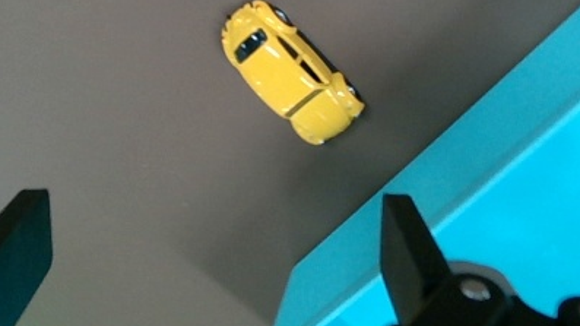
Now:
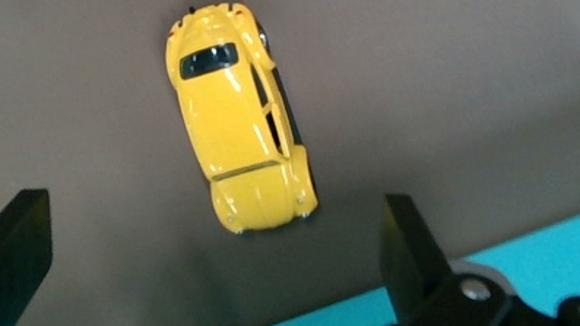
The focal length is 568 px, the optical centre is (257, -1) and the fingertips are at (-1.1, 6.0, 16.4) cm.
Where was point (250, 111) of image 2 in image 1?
[289, 66]
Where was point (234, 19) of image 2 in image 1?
[256, 12]
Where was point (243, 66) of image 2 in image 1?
[272, 40]
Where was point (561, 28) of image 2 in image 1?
out of view
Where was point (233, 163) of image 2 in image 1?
[294, 101]
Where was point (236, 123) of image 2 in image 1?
[285, 76]
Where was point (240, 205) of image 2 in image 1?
[313, 126]
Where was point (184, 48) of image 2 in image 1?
[234, 44]
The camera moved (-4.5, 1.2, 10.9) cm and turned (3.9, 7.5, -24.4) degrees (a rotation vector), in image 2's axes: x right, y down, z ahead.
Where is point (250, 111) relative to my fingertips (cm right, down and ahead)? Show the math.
Same point in image 1: (289, 66)
Lens distortion: small
Without the rotation = (289, 66) rotated by (-3.9, -7.5, 24.4) degrees = (177, 96)
Shift in x = 177 - 250 = -73 px
Pixels from centre = 177 - 257 = -80 px
Depth = (focal length * move right - pixels from centre * move ahead) / shift = (568 * (-4.5) - (-80) * 10.9) / (-73) = (-2556 - (-872)) / (-73) = -1684 / (-73) = 23.1 cm
Right of the camera = (x - centre x) * depth / focal length = (250 - 257) * 23.1 / 568 = -0.3 cm
Down from the camera = (y - centre y) * depth / focal length = (111 - (-1)) * 23.1 / 568 = 4.6 cm
Offset = (right, down, depth) - fingertips = (-0.3, 4.6, 23.1) - (-1.1, 6.0, 16.4) = (0.8, -1.4, 6.7) cm
Would closing now pinch that exact spot? no
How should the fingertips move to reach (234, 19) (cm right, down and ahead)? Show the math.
Same point in image 1: (256, 12)
Lens distortion: small
Without the rotation = (256, 12) rotated by (-3.9, -7.5, 24.4) degrees = (170, 33)
Shift in x = 170 - 234 = -64 px
Pixels from centre = 170 - 257 = -87 px
Depth = (focal length * move right - pixels from centre * move ahead) / shift = (568 * (-4.5) - (-87) * 10.9) / (-64) = (-2556 - (-948.3)) / (-64) = -1607.7 / (-64) = 25.1 cm
Right of the camera = (x - centre x) * depth / focal length = (234 - 257) * 25.1 / 568 = -1.0 cm
Down from the camera = (y - centre y) * depth / focal length = (19 - (-1)) * 25.1 / 568 = 0.9 cm
Offset = (right, down, depth) - fingertips = (-1.0, 0.9, 25.1) - (-1.1, 6.0, 16.4) = (0.1, -5.1, 8.7) cm
Would closing now pinch that exact spot? no
